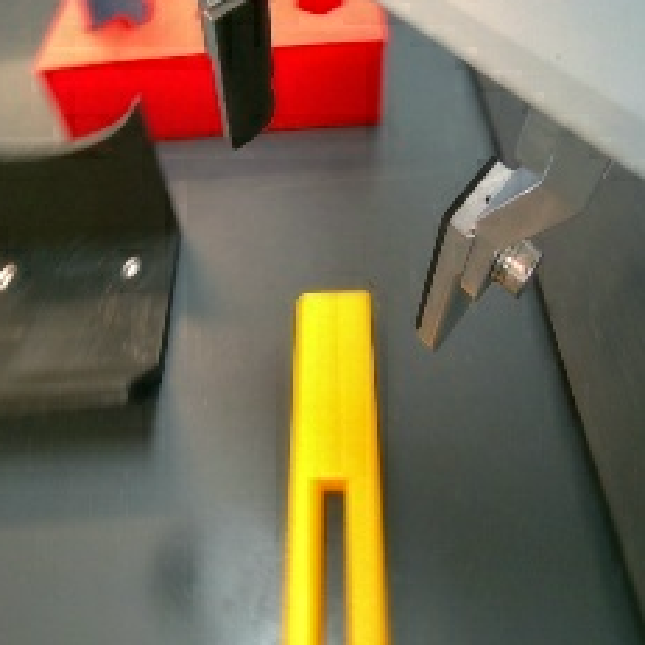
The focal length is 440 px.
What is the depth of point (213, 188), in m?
0.293
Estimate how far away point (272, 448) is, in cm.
21.1
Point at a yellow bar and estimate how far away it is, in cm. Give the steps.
Pixel: (333, 425)
Edges: (291, 470), (378, 470)
Apparent span = 378 - 291 = 87 px
Actual span ≈ 3.8 cm
Distance = focal length · actual span / apparent span = 440 · 3.8 / 87 = 19.2 cm
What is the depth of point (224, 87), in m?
0.149
